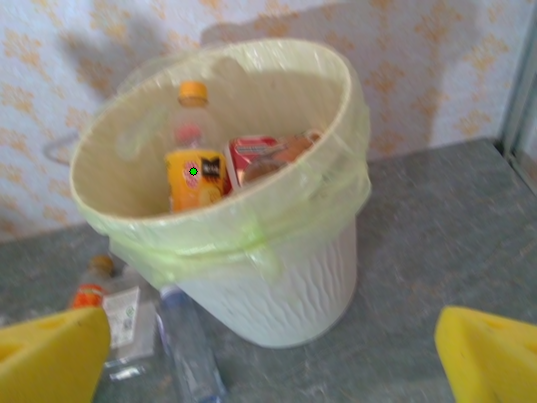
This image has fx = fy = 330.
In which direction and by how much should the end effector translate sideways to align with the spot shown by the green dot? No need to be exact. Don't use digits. Left: eight centimetres.
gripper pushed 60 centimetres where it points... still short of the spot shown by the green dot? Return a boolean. False
